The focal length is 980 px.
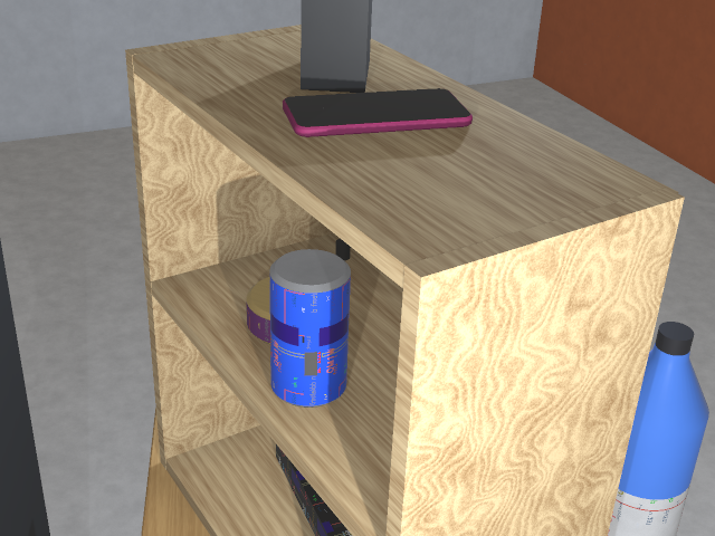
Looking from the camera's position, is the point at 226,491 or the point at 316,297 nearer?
the point at 316,297

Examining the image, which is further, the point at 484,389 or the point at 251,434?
the point at 251,434

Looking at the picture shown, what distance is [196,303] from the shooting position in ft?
3.17

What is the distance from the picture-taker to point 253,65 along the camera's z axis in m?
0.87

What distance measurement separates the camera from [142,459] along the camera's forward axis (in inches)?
99.20

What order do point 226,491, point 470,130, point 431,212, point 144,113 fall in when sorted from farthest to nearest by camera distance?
point 226,491 > point 144,113 > point 470,130 > point 431,212

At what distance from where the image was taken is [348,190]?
653 millimetres

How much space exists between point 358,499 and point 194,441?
1.434ft

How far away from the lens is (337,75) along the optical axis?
0.81 meters

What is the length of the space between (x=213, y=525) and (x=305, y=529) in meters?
0.10

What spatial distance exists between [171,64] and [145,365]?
6.932ft

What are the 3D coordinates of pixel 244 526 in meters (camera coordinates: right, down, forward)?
(-0.120, 0.274, 1.032)

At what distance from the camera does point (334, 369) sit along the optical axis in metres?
0.82

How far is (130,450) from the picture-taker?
8.358 ft

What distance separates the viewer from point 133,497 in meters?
2.40

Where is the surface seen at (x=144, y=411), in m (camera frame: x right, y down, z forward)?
(-0.586, 0.395, 2.688)

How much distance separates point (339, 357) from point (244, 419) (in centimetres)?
37.8
